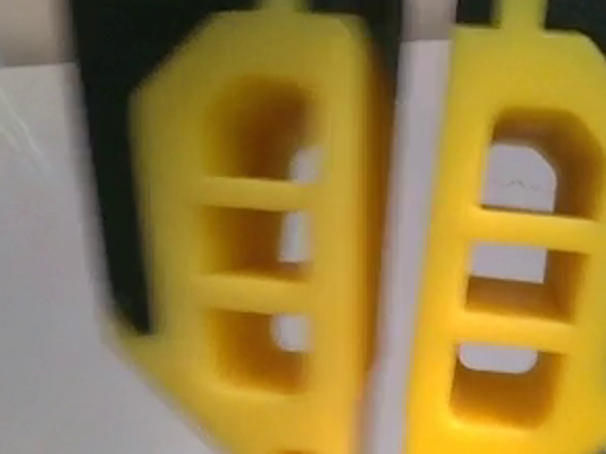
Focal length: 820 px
the surface at (44, 67) or the surface at (498, 317) farther away	surface at (44, 67)
camera range to the surface at (167, 444) (m)	0.563
measured distance the surface at (498, 317) to the surface at (61, 225) (m)	0.701
the surface at (61, 225) distance from viewpoint (m)	0.738
the surface at (565, 86) vs the surface at (76, 430) farther	surface at (76, 430)
the surface at (38, 125) depth (m)	0.845
